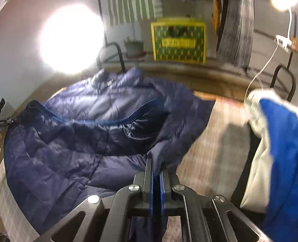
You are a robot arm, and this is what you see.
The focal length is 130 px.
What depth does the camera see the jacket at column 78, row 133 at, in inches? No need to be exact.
8 inches from the camera.
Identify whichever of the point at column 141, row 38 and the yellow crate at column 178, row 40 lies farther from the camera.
I think the point at column 141, row 38.
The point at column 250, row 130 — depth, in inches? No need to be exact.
I'd estimate 8 inches.
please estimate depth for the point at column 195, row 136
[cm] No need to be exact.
Depth: 21 centimetres.
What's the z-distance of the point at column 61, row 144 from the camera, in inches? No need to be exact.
The camera is 8 inches from the point at column 61, row 144.
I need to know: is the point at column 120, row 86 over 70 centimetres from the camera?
No
